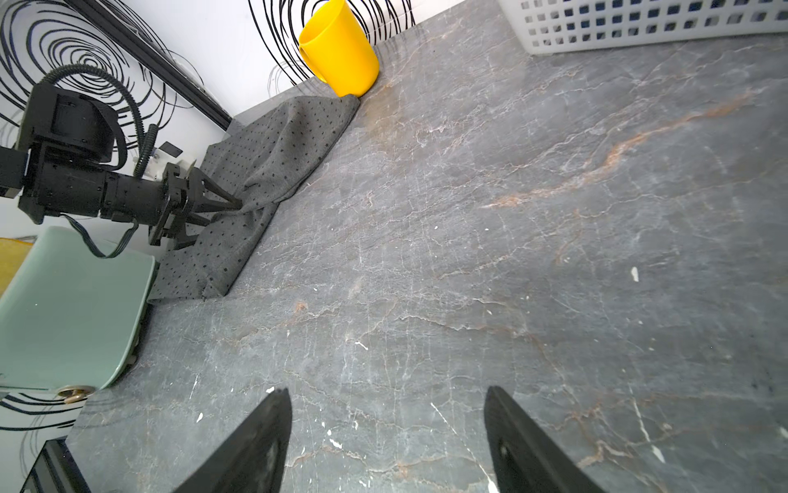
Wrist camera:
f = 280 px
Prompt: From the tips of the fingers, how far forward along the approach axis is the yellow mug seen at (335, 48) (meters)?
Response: About 0.38 m

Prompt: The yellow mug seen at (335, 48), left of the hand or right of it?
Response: Left

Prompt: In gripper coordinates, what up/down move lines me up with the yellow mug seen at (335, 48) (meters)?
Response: Up 0.14 m

